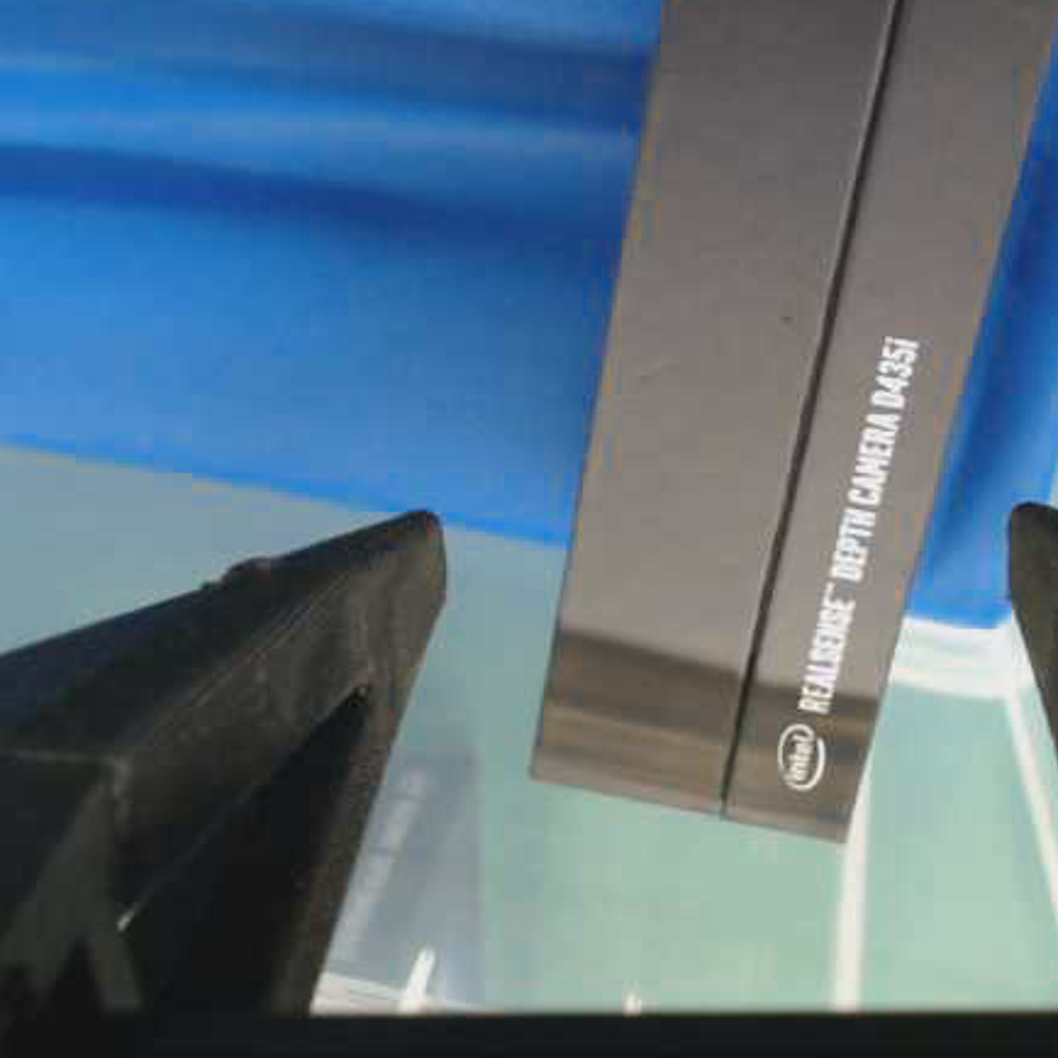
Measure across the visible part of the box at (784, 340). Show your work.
Actual span: about 5.2 cm
Endpoints: (614, 306), (965, 376)
Apparent span = sqrt((965 - 614)^2 + (376 - 306)^2) = 358 px
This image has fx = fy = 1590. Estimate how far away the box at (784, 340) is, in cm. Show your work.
Depth = focal length * actual span / apparent span = 1590 * 5.2 / 358 = 23.1 cm
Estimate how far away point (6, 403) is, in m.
0.327
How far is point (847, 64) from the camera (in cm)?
21.5
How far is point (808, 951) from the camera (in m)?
0.403
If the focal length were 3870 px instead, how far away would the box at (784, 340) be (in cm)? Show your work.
Depth = focal length * actual span / apparent span = 3870 * 5.2 / 358 = 56.2 cm
